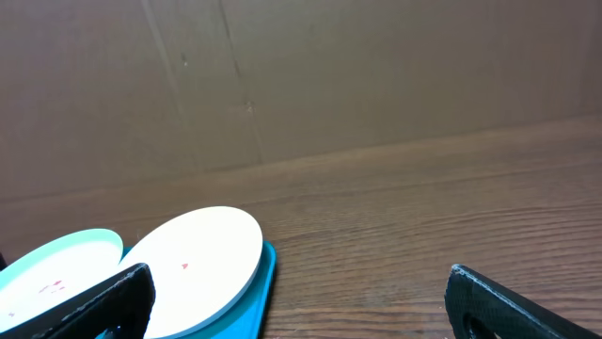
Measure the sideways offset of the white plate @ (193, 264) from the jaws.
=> 13.0 centimeters to the left.
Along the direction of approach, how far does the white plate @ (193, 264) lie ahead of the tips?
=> I'd say 21.7 centimeters.
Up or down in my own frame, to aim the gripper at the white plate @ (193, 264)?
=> It's down in the gripper's frame.
